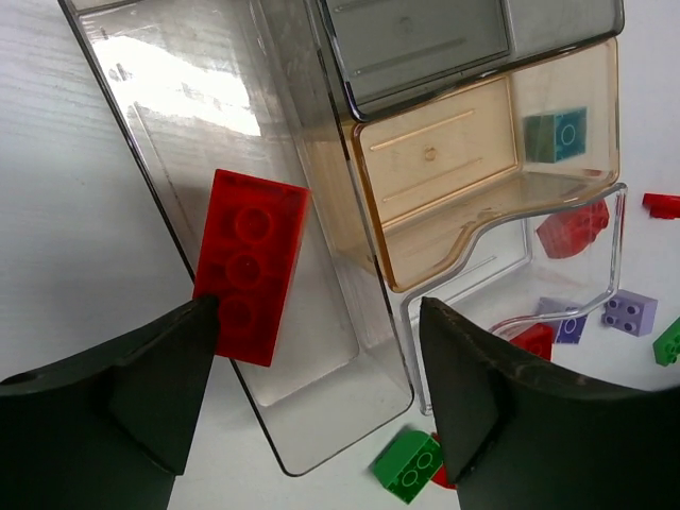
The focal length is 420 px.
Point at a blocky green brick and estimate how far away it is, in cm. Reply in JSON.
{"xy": [411, 459], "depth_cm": 28.9}
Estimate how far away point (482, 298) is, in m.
0.312
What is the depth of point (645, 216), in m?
0.374
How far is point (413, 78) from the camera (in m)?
0.239
